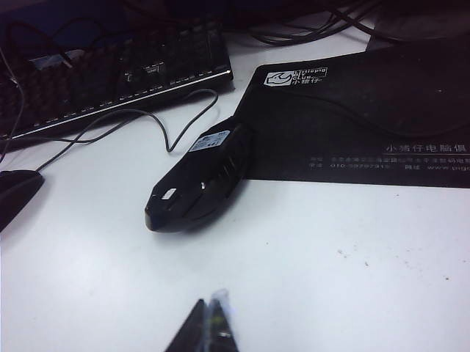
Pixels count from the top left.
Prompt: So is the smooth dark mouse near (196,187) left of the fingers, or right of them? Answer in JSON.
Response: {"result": "left"}

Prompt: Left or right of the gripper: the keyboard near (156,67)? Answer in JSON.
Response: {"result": "left"}

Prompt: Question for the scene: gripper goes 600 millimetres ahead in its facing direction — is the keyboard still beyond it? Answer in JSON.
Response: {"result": false}

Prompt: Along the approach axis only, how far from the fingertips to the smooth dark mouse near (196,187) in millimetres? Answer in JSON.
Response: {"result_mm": 130}

